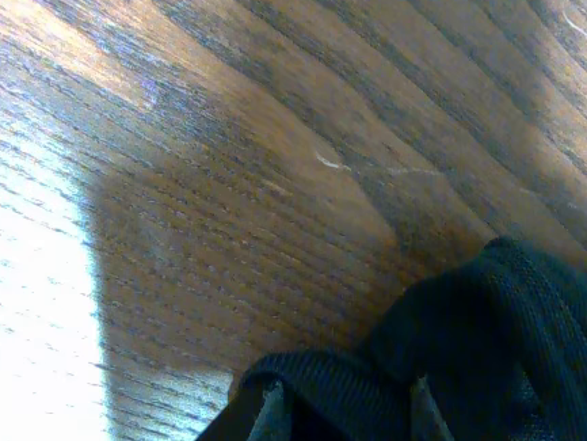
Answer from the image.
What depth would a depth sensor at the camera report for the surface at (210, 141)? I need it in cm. 9.1cm
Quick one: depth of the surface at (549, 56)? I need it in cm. 10.1cm
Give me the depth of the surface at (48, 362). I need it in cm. 9.3cm
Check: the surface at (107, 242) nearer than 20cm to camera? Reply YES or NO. YES
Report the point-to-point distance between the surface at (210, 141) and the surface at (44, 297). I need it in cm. 4.4cm
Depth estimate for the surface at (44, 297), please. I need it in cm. 9.1cm
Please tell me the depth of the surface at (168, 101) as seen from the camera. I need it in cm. 8.8cm
